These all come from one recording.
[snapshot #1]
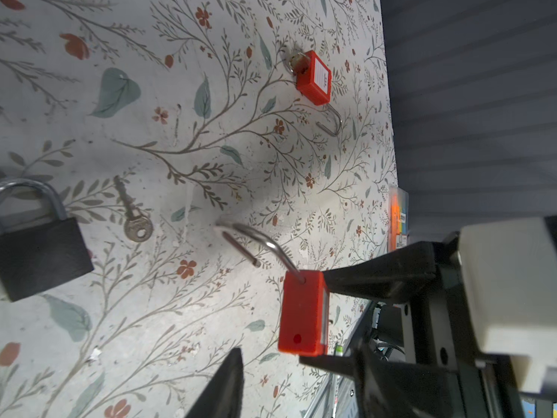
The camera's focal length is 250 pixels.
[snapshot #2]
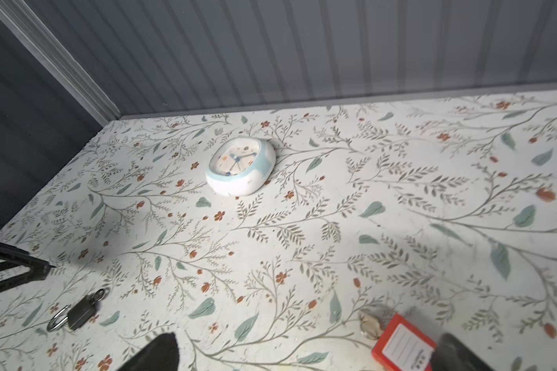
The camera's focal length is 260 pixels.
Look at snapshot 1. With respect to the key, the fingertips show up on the right side of the frame.
